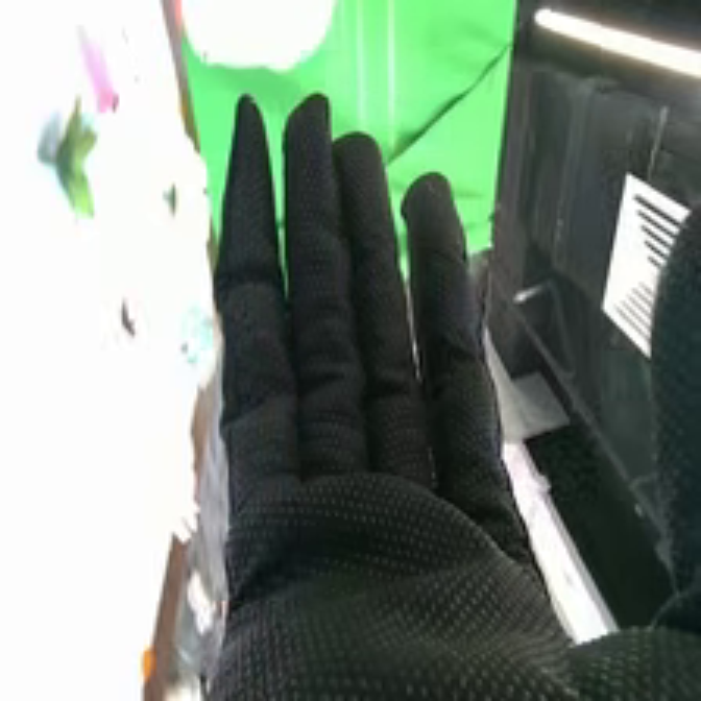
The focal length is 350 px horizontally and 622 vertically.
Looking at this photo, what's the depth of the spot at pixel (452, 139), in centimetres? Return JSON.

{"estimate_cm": 139.1}

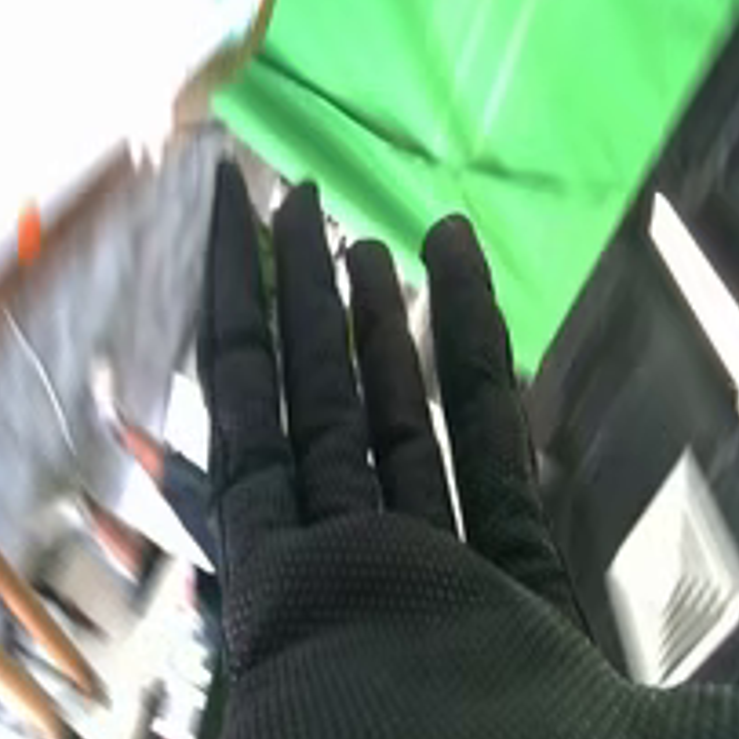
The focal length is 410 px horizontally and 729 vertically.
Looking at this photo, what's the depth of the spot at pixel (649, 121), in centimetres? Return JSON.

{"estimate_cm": 123.7}

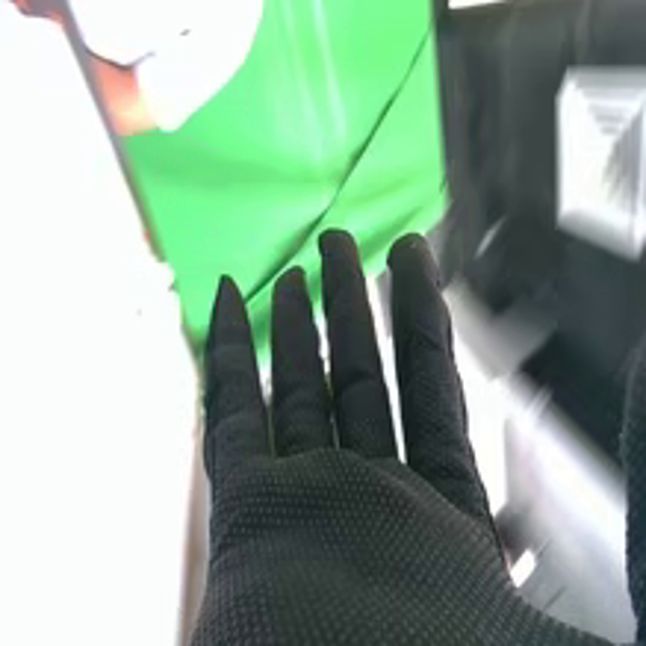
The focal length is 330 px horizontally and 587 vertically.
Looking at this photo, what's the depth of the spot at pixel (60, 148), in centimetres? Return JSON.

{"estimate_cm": 31.0}

